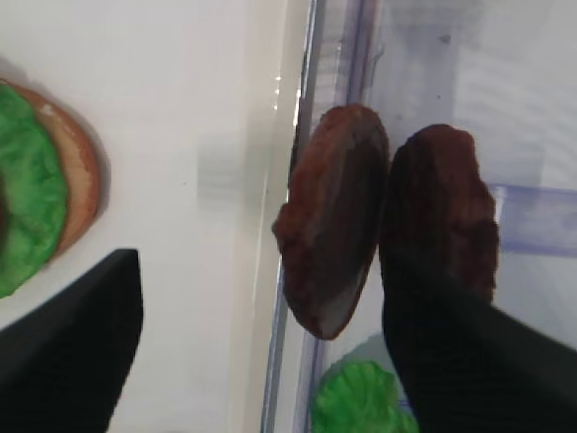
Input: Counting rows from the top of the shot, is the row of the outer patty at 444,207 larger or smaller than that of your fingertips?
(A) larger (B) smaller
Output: (B)
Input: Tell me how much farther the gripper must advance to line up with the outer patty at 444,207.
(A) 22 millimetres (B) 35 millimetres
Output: (B)
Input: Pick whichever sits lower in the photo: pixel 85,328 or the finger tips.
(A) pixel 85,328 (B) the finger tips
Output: (A)
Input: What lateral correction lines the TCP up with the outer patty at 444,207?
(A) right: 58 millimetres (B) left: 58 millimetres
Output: (A)
